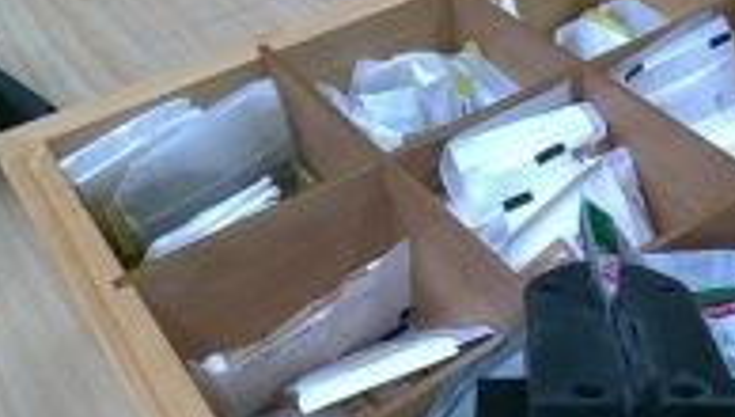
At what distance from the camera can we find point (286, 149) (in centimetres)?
27.4

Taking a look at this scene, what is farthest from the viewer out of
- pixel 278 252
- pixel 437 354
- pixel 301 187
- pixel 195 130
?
pixel 301 187

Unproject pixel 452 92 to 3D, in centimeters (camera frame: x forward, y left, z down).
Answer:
(26.8, -2.8, -3.7)

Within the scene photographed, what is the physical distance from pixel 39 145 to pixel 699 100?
194 millimetres

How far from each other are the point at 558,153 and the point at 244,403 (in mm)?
108

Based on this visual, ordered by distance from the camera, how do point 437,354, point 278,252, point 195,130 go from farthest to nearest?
point 195,130
point 278,252
point 437,354

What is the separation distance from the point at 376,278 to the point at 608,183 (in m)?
0.070

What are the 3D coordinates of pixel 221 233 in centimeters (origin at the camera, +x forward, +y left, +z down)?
(21.0, 3.4, 0.6)

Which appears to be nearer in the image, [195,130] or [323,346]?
[323,346]

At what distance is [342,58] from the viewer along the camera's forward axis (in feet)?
0.927

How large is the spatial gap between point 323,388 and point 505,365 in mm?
47

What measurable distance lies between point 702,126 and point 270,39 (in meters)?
0.140

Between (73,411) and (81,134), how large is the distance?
0.086m

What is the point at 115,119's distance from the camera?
0.254m

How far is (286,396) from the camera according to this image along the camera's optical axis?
8.77 inches

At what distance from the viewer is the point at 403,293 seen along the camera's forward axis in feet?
0.766

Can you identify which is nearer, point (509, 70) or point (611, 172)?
point (611, 172)

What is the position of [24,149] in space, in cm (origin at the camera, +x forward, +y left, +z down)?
(24.7, 9.0, -1.5)

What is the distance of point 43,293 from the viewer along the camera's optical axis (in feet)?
1.030

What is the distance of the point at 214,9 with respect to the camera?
0.452 meters

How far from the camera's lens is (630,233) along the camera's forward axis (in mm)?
226

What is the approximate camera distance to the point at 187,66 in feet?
0.886

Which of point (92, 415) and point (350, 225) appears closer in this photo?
point (350, 225)
